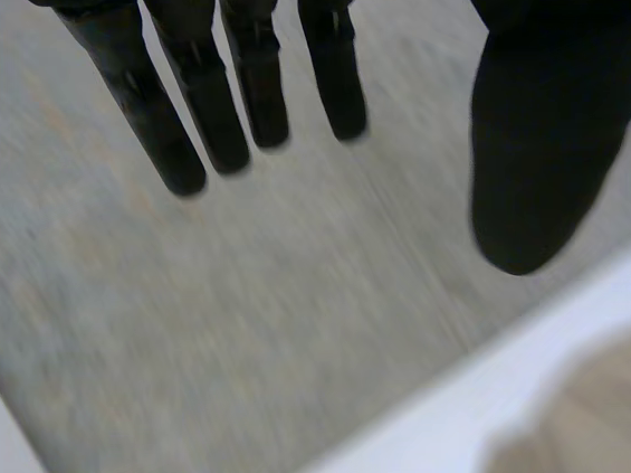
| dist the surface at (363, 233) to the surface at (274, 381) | 0.245 m |
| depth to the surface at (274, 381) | 0.613 m |
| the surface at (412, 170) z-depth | 0.654 m |
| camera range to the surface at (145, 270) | 0.598 m |
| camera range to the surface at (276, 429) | 0.610 m |
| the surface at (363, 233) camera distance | 0.640 m |
